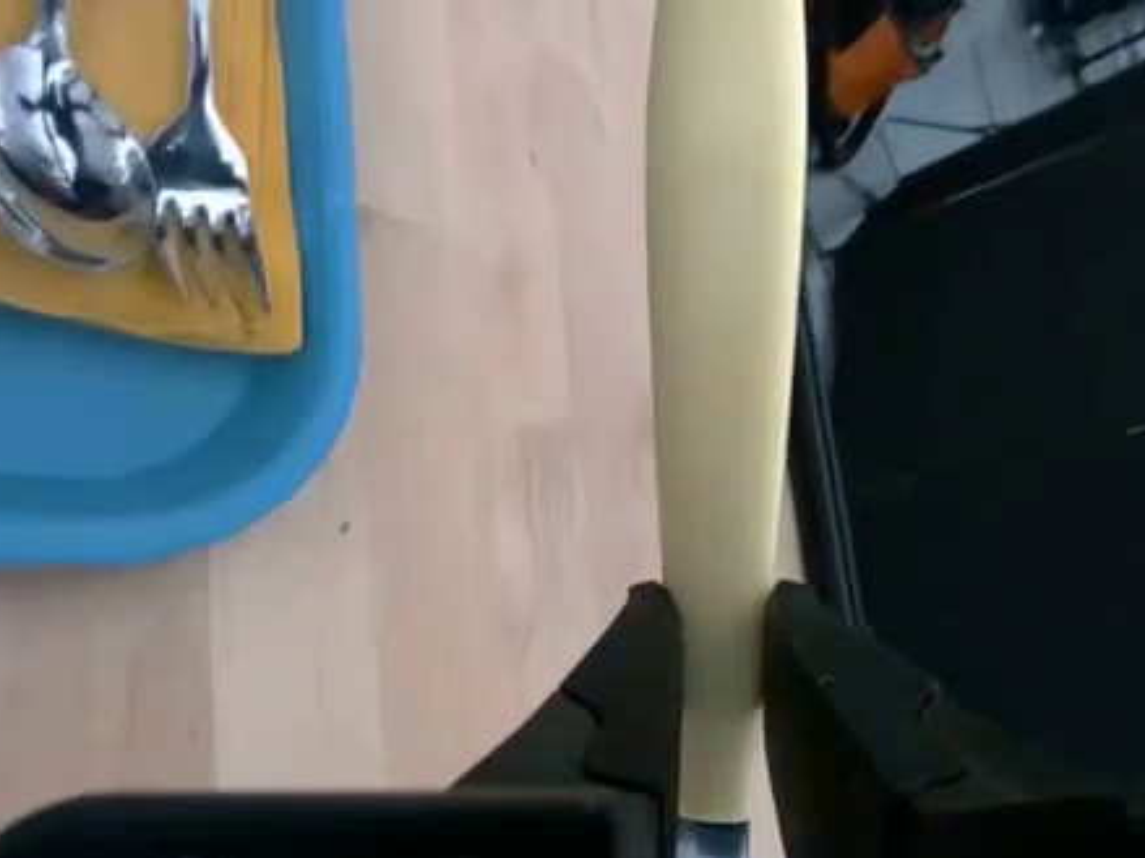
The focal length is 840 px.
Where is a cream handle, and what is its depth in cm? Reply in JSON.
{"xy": [726, 61], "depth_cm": 9.7}
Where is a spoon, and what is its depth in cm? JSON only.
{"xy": [43, 147], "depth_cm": 17.2}
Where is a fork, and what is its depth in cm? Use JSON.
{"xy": [204, 212], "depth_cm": 20.9}
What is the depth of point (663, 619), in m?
0.091
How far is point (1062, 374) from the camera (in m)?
2.025
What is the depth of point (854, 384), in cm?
241.5
